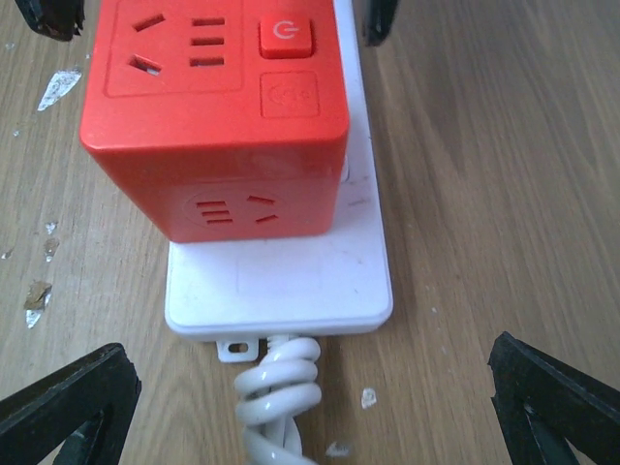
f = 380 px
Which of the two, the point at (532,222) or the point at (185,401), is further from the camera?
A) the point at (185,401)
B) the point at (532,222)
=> B
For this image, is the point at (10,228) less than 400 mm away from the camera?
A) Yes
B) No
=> A
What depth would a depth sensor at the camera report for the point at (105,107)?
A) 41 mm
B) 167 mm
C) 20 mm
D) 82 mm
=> D
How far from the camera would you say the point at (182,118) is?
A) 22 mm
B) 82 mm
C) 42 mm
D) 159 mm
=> B
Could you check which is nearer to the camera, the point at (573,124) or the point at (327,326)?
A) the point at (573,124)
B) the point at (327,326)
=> B
